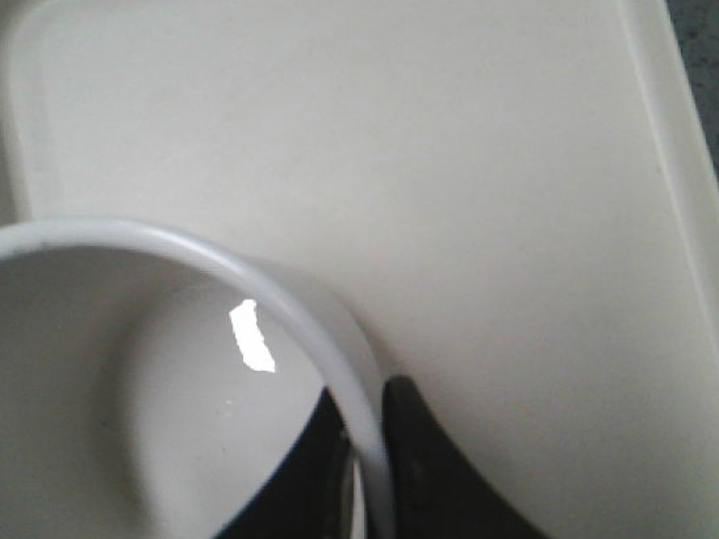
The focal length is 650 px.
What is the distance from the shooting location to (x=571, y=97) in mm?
212

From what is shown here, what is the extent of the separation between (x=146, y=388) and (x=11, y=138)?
94mm

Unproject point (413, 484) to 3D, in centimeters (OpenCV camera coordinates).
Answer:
(0.7, 2.7, 8.2)

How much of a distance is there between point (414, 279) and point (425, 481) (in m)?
0.13

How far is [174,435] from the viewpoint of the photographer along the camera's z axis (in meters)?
0.17

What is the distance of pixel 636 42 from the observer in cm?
21.2

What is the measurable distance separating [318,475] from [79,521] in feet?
0.32

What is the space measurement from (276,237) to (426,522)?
0.465 ft

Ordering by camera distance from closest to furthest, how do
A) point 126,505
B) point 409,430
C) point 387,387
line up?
point 409,430 → point 387,387 → point 126,505

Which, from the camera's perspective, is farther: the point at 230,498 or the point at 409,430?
the point at 230,498

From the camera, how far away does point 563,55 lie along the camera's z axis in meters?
0.21

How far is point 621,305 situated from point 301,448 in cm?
14.8

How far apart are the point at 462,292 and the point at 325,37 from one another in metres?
0.10

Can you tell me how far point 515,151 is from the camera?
0.21 metres

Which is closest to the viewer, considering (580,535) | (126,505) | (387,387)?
(387,387)

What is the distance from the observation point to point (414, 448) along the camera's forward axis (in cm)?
8.9

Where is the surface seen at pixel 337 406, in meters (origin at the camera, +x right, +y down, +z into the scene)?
(-0.003, 0.021, 0.101)

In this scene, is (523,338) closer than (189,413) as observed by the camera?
No

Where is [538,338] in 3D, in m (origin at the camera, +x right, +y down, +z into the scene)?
(0.056, 0.022, 0.205)

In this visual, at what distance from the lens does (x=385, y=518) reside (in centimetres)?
9.2

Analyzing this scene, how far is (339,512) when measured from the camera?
7.6cm

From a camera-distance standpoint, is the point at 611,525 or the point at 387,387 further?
the point at 611,525

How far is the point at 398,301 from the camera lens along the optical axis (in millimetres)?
205
